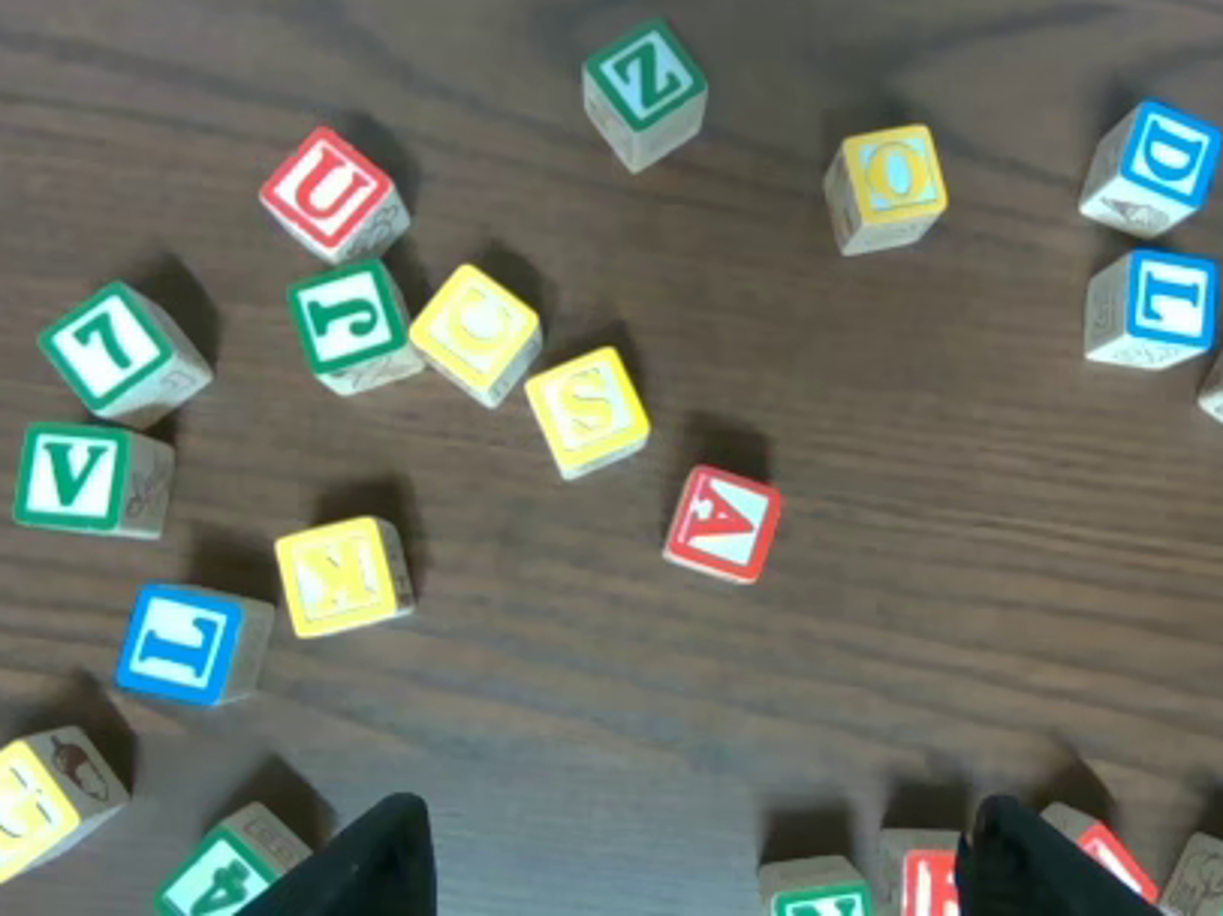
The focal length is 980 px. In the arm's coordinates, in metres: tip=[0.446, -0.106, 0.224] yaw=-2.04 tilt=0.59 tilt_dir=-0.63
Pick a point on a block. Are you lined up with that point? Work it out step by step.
Block: at (31, 803)
Where the gripper would land: (610, 697)
Offset right in the picture ~ -0.163 m
Offset up in the picture ~ -0.029 m
Picture right, in the arm's axes = (cos(yaw), sin(yaw)) = (cos(-2.04), sin(-2.04)) = (-0.452, -0.892)
Picture up, in the arm's axes = (-sin(yaw), cos(yaw)) = (0.892, -0.452)
Move = offset right * picture right + offset up * picture up = -0.163 * (-0.452, -0.892) + (-0.029) * (0.892, -0.452) = (0.048, 0.159) m
New position = tip + move = (0.446, -0.106) + (0.048, 0.159) = (0.494, 0.053) m
Distance to move = sqrt(0.048**2 + 0.159**2) = 0.166 m
Lined up (within 0.02 m)? 0.166 >= 0.02, so no
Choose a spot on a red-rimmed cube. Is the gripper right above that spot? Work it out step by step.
Red-rimmed cube: at (721, 525)
Where the gripper would land: (610, 697)
Offset right in the picture ~ 0.032 m
Offset up in the picture ~ 0.054 m
Picture right, in the arm's axes = (cos(yaw), sin(yaw)) = (cos(-2.04), sin(-2.04)) = (-0.452, -0.892)
Picture up, in the arm's axes = (-sin(yaw), cos(yaw)) = (0.892, -0.452)
Move = offset right * picture right + offset up * picture up = 0.032 * (-0.452, -0.892) + 0.054 * (0.892, -0.452) = (0.034, -0.053) m
New position = tip + move = (0.446, -0.106) + (0.034, -0.053) = (0.480, -0.159) m
Distance to move = sqrt(0.034**2 + (-0.053)**2) = 0.063 m
Lined up (within 0.02 m)? 0.063 >= 0.02, so no
